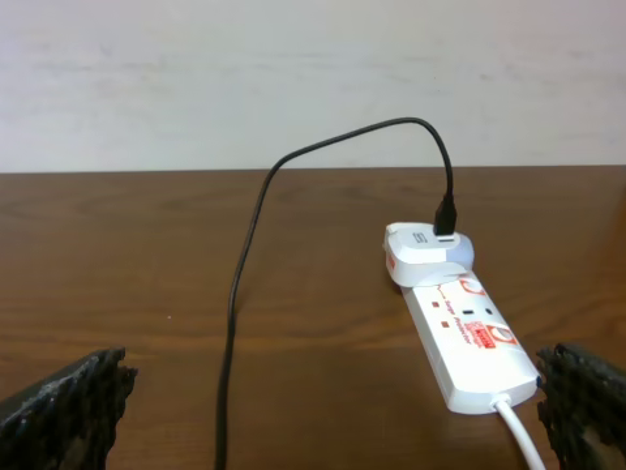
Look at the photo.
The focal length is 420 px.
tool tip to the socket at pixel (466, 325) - 240 millimeters
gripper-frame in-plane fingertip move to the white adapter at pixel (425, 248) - 79 millimeters to the right, 80 millimeters down
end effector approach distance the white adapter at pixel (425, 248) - 230 millimeters
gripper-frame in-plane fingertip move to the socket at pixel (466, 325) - 102 millimeters to the right, 119 millimeters down
